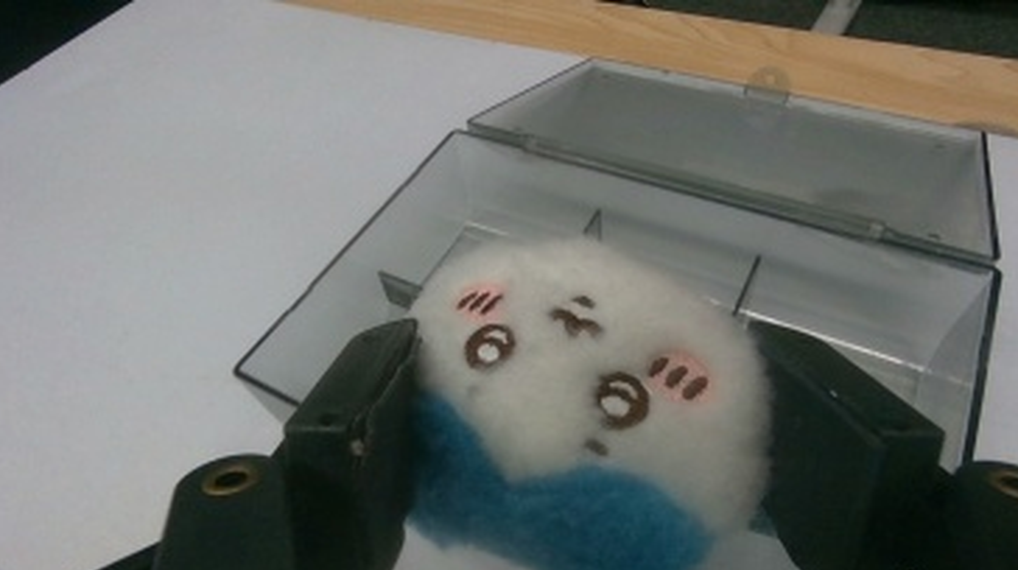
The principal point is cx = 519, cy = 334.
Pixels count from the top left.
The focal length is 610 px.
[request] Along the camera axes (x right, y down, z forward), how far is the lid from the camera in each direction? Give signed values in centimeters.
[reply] 14.8, -6.8, 25.5
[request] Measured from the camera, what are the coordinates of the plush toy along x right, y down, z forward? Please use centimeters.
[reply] 0.9, 0.9, 7.2
